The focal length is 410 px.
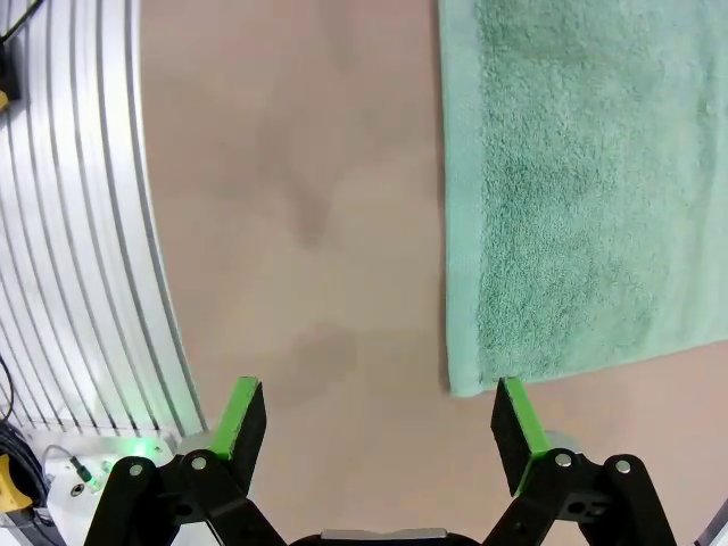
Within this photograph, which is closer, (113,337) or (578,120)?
(578,120)

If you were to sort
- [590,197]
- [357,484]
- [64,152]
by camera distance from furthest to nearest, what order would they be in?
[64,152] > [357,484] > [590,197]

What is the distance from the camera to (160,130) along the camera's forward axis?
0.538 feet

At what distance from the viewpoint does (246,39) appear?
0.502 feet

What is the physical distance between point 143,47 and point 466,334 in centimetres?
21.4

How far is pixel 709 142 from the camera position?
0.580 ft

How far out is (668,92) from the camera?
0.547ft

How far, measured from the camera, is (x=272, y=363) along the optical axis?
0.209m

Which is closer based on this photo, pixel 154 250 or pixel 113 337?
pixel 154 250

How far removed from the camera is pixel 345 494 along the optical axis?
0.814 ft

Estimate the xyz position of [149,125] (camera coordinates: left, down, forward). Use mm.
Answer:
(99, -71, 162)

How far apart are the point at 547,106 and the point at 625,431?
0.776 ft

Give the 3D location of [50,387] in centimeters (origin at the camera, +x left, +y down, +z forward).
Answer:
(36.6, 12.3, 36.9)

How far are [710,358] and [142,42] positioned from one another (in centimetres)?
41.8

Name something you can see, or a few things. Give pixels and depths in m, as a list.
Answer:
- ribbed aluminium rail [80,228]: 0.310 m
- towel [592,193]: 0.186 m

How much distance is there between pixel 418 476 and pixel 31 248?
15.88 inches

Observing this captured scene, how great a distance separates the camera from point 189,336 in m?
0.201

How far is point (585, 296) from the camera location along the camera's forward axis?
0.206 m
